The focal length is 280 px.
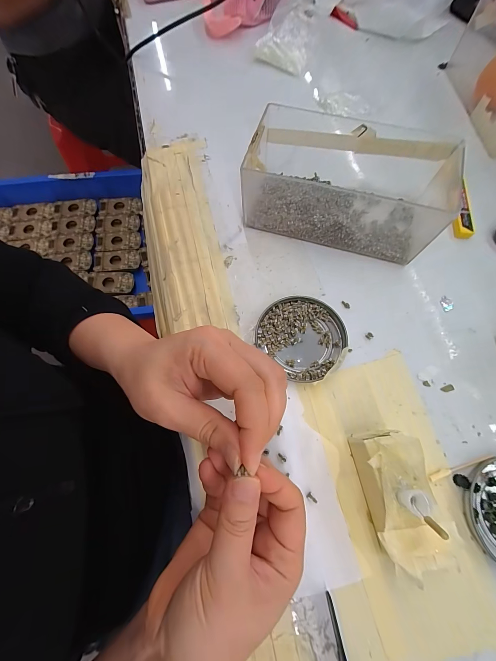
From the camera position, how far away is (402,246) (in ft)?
0.930

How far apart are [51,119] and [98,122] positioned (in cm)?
16.6

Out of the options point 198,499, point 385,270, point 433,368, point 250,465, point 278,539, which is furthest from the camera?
point 385,270

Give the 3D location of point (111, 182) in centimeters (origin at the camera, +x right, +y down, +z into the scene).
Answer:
(-32.6, -35.2, 65.4)

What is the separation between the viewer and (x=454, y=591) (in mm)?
194

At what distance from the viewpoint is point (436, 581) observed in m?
0.195

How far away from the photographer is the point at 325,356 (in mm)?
253

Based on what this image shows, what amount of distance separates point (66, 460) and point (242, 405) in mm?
140

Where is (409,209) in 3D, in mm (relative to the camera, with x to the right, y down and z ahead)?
(172, -129, 306)

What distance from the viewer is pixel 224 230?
303 mm

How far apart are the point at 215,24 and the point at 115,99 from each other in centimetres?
38.7

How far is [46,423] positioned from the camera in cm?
17.9

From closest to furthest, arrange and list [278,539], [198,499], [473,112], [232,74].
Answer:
[278,539]
[198,499]
[473,112]
[232,74]

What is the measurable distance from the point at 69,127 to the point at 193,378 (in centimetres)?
98.3

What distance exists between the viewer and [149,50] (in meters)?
0.401

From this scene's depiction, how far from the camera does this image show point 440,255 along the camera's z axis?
29.7cm

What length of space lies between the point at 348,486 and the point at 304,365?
9.8 cm

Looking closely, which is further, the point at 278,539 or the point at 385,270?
the point at 385,270

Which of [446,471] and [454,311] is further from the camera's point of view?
[454,311]

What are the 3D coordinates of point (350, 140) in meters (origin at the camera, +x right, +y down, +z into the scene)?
(0.098, -0.181, 0.273)

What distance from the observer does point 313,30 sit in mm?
413

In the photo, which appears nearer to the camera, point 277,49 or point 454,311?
point 454,311

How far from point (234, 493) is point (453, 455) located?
0.620 feet
